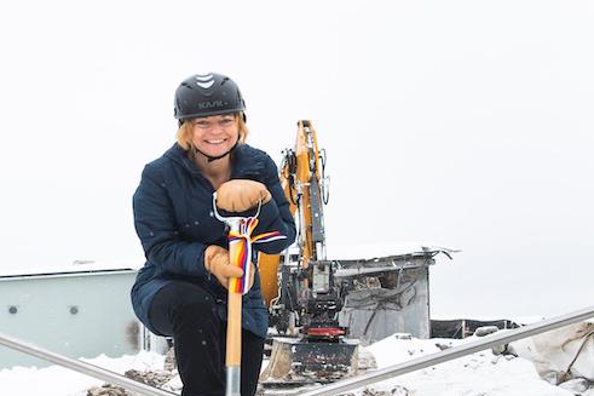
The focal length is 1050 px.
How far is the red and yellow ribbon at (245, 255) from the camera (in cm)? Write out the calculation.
Opposite edges: (238, 216), (245, 294)
True size ≈ 24.9 cm
Size in pixels = √((245 - 238)² + (294 - 216)²) = 78 px
Depth = focal length · true size / size in pixels = 1050 · 24.9 / 78 = 335.2 cm
